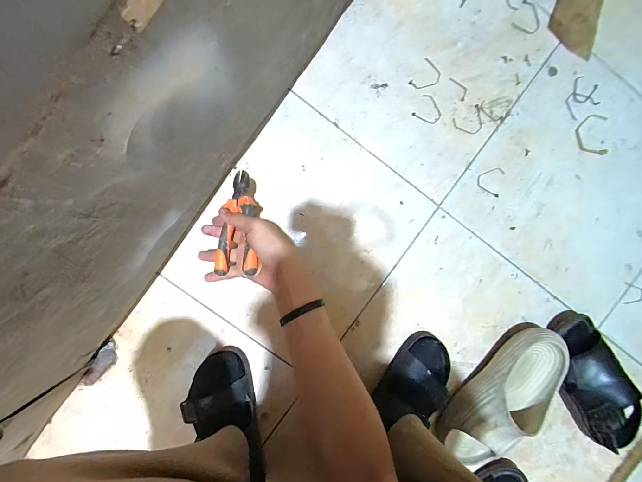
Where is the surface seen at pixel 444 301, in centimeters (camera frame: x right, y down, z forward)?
(23.2, 11.4, 54.3)

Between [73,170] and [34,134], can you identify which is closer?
[34,134]

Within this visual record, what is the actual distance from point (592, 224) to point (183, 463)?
787 mm

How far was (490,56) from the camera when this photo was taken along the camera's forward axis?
0.534m

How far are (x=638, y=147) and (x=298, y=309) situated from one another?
727 millimetres

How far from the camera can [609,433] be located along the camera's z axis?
0.526m

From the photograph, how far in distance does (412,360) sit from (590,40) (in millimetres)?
672

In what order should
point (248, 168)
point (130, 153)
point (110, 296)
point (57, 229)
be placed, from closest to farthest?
point (57, 229) → point (130, 153) → point (110, 296) → point (248, 168)

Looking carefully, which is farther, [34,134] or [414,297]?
[414,297]

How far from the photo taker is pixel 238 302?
52.3 cm

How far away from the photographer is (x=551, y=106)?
1.771 feet

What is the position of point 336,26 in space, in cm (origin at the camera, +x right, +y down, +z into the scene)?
(2.7, -38.0, 51.2)

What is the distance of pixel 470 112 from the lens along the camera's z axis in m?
0.536

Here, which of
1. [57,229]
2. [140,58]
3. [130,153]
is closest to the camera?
[140,58]

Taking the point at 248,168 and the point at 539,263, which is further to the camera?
the point at 539,263

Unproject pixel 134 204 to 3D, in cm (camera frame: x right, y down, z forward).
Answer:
(-19.2, -3.7, 29.6)

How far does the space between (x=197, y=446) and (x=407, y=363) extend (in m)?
0.341

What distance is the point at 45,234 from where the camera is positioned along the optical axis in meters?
0.210

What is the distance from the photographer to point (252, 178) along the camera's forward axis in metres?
0.510

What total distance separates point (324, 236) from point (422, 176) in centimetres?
21.5

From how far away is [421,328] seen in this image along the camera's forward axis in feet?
1.785

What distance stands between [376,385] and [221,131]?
48.9 cm

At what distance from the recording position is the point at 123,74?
18.7cm
